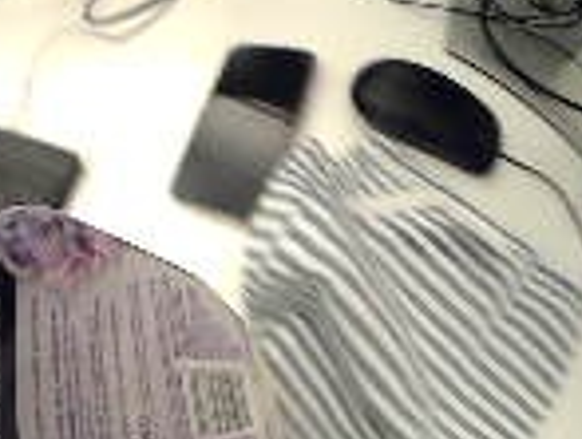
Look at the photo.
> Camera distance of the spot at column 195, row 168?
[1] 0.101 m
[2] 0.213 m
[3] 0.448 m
2
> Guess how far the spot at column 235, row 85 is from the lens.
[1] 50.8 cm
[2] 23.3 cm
2
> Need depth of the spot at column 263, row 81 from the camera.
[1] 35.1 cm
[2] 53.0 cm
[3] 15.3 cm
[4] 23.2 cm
4
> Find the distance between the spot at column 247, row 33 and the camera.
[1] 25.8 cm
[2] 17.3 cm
1
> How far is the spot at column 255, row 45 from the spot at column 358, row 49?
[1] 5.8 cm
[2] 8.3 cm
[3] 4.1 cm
2
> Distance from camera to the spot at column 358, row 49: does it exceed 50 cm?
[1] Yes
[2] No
2
